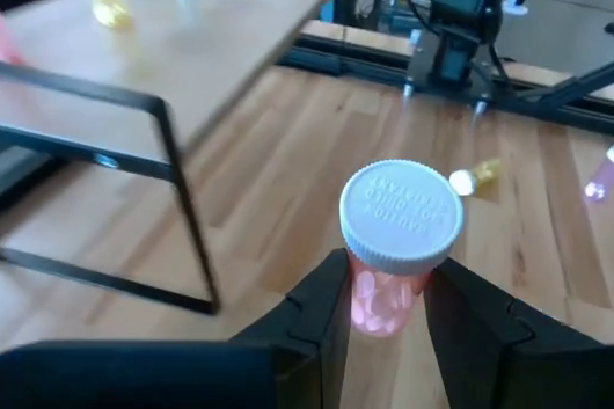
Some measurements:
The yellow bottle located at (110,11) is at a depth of 11 inches.
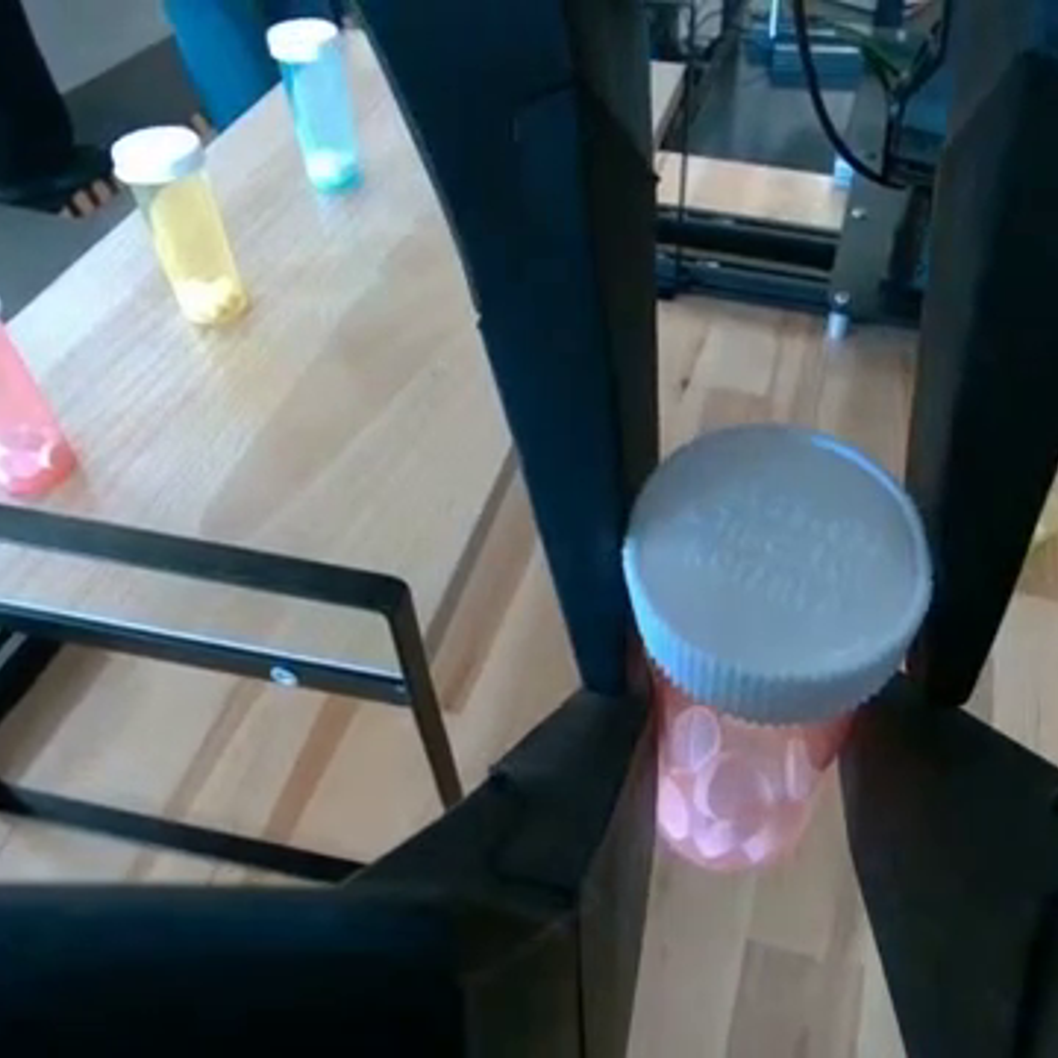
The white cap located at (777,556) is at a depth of 3 inches.
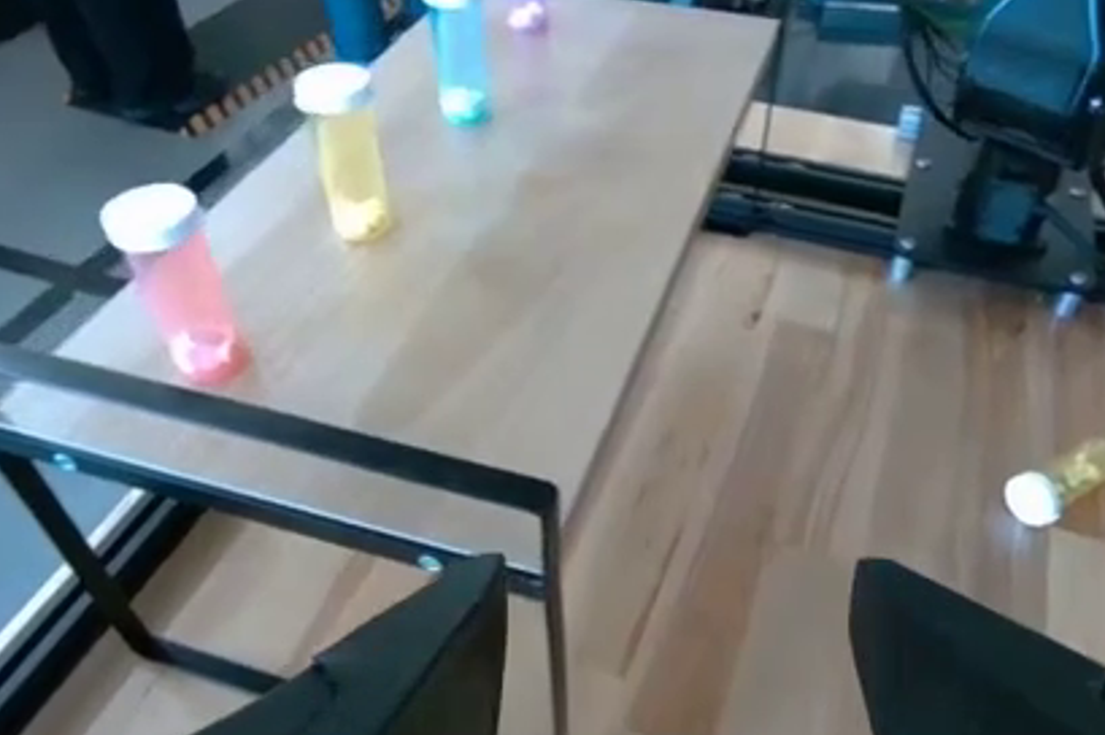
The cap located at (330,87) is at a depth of 12 inches.
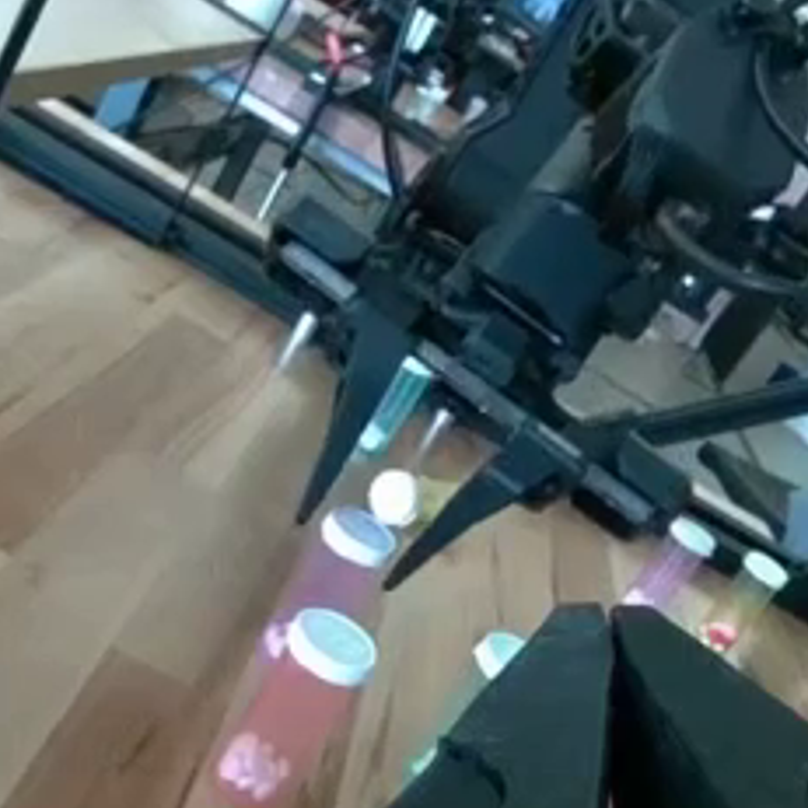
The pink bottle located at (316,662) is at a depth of 13 inches.
